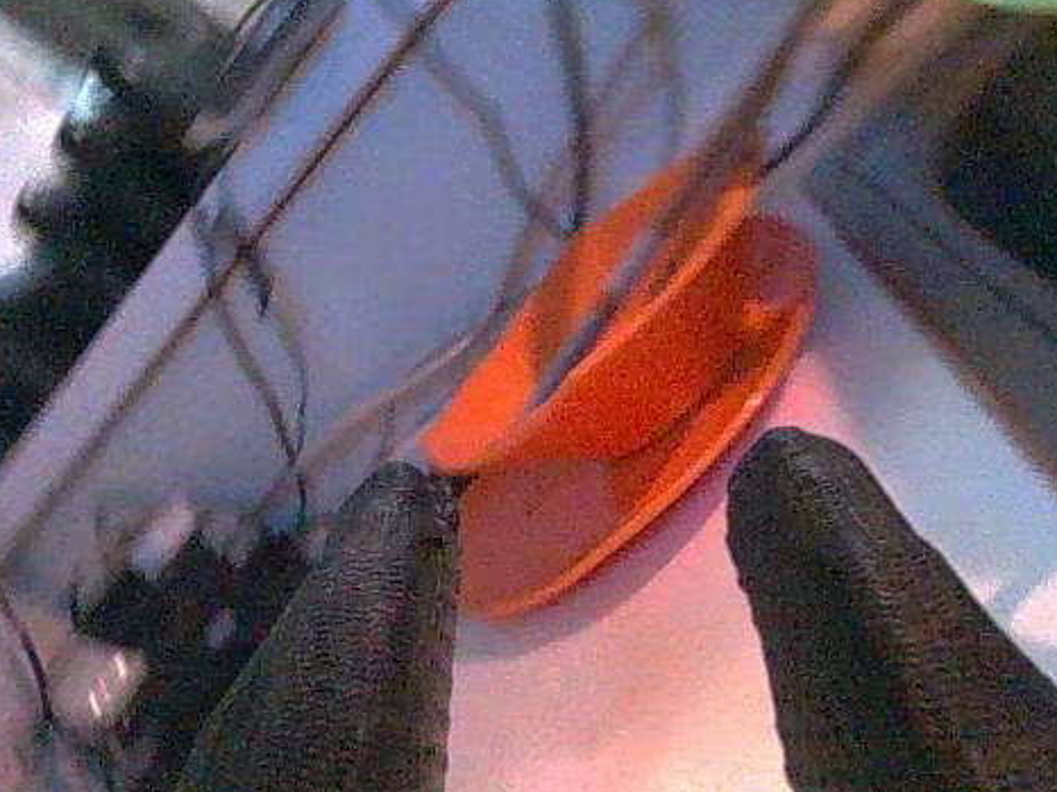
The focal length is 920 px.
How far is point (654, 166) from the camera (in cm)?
53.3
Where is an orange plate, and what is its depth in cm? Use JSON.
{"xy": [540, 520], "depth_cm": 41.5}
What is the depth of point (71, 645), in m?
0.60
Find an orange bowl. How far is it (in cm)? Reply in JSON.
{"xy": [663, 355], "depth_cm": 33.8}
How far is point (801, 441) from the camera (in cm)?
9.2
